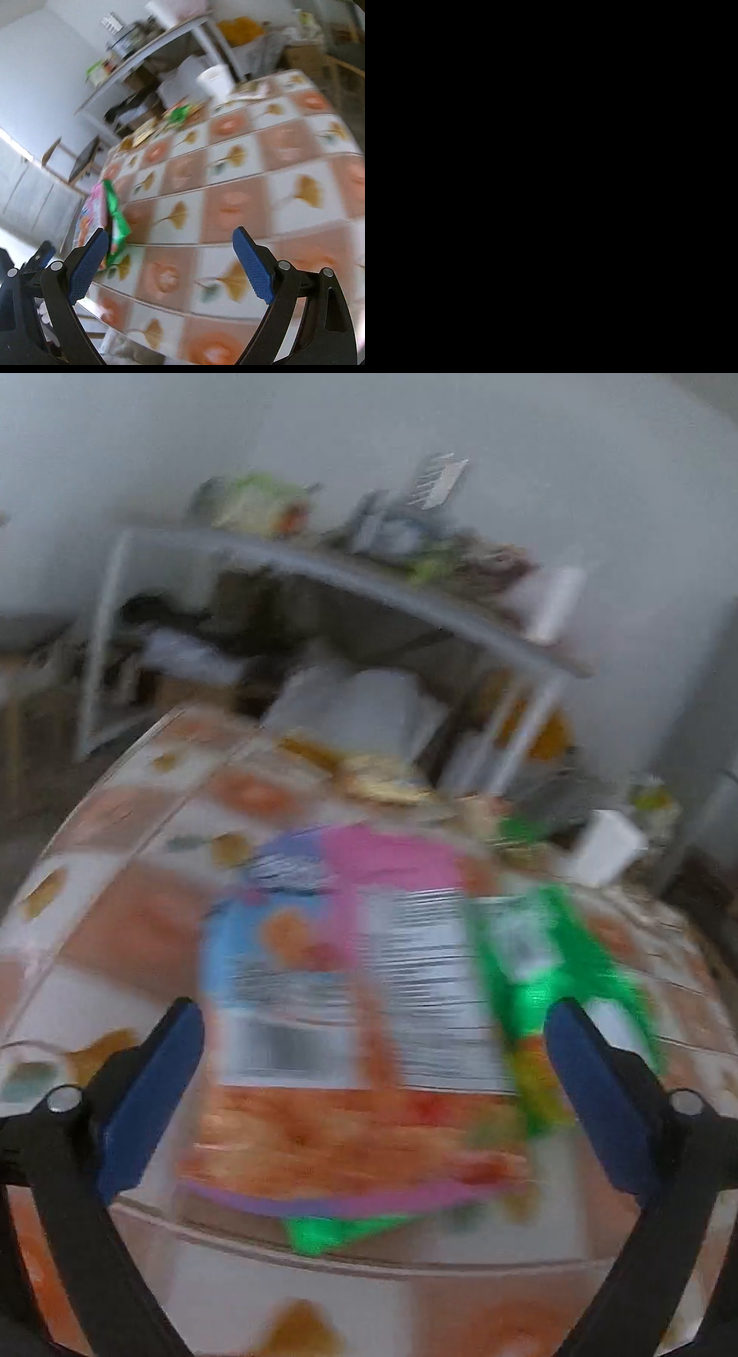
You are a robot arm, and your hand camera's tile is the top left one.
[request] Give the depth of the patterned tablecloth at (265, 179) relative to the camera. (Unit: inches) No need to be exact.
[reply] about 9 in
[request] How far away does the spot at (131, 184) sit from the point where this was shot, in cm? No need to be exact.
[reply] about 42 cm
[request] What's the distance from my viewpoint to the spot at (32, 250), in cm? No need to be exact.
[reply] about 118 cm
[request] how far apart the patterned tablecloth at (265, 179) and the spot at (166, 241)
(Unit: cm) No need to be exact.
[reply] about 18 cm
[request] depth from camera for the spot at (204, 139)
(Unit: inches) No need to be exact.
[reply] about 14 in
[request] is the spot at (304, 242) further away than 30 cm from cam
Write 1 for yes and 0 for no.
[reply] 0
